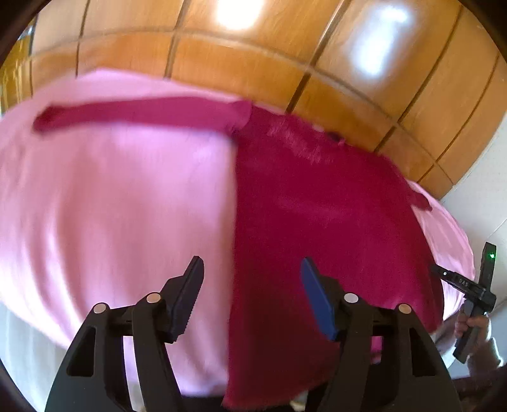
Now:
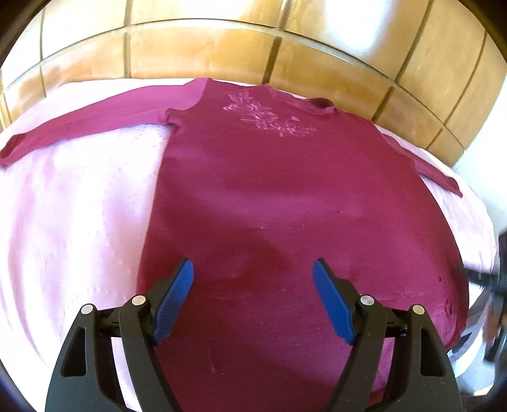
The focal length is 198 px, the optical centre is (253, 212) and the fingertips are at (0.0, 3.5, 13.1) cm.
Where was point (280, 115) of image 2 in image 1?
[308, 144]
